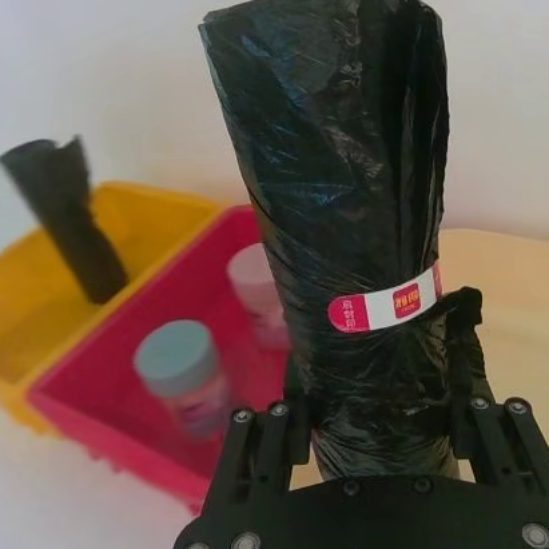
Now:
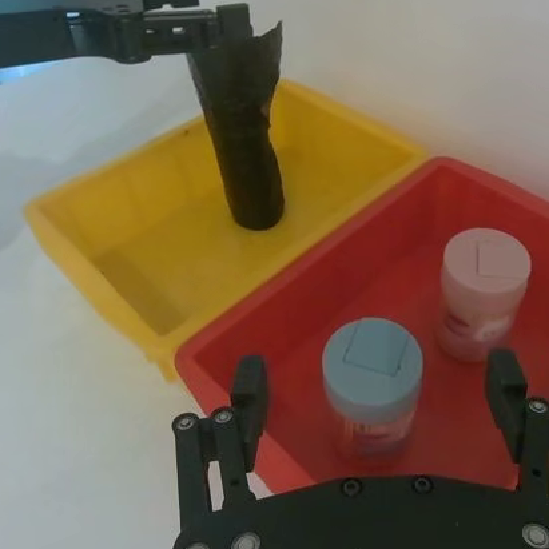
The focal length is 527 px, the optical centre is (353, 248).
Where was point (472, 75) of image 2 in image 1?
hidden
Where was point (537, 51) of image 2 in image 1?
hidden
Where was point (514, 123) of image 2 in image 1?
hidden
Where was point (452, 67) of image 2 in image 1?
hidden
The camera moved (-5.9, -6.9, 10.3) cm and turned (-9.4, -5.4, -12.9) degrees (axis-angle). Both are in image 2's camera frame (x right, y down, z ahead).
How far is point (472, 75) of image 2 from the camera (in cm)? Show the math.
Match in image 1: hidden, so can't triangulate
Depth ≈ 40.4 cm
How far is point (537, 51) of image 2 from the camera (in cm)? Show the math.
Match in image 1: hidden, so can't triangulate
Depth ≈ 35.7 cm
